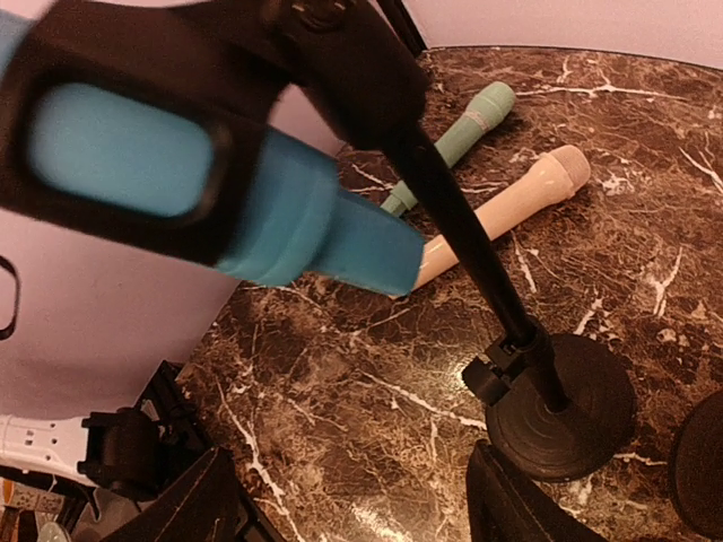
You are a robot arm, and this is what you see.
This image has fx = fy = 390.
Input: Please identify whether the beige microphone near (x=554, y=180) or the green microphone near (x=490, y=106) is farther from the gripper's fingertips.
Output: green microphone
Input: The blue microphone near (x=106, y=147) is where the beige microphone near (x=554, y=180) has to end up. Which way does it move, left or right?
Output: left
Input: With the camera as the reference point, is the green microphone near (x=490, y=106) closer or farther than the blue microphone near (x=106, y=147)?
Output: farther
